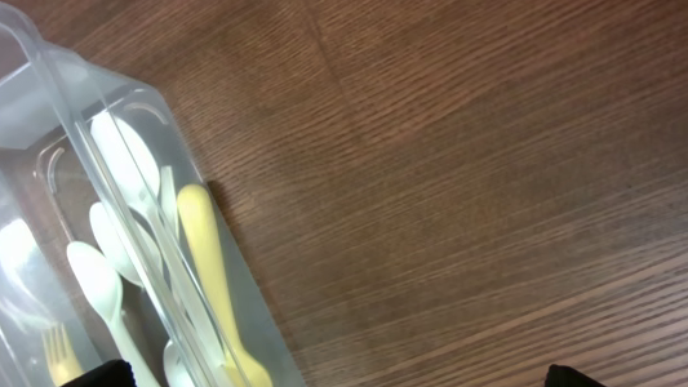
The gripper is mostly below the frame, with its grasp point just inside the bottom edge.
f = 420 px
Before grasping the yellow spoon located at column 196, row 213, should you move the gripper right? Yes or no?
No.
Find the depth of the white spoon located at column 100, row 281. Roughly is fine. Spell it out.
Eleven inches.
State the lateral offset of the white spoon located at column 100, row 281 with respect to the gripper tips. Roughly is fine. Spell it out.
Left six inches.
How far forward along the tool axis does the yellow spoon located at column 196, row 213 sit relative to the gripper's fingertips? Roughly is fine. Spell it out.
Six inches.
